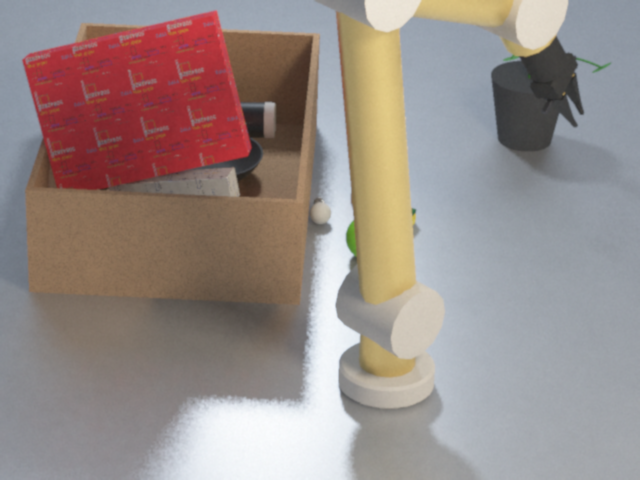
The bulb near x=320, y=211 appears at a camera distance of 11ft.
The surface at x=386, y=314 lies at a distance from the box near x=138, y=103 of about 2ft.
The camera sees the box near x=138, y=103 at a depth of 11ft.
Seen from the camera, the surface at x=236, y=76 lies further off than the surface at x=391, y=265 by about 3ft.
The estimated depth of the surface at x=551, y=170 from the camera is 12ft.
The surface at x=202, y=278 has a depth from the camera of 11ft.
A string stretched from the surface at x=236, y=76 to the surface at x=310, y=309 would measure 2ft.
